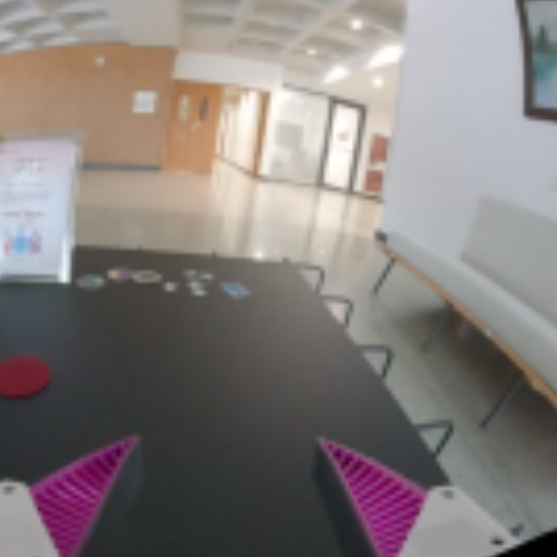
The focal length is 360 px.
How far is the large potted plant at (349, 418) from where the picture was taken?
I can't see the large potted plant here.

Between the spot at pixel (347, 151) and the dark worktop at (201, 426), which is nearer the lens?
the dark worktop at (201, 426)

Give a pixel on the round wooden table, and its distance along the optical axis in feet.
No round wooden table in view, so I can't say.

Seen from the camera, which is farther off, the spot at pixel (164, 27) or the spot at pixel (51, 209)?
the spot at pixel (164, 27)

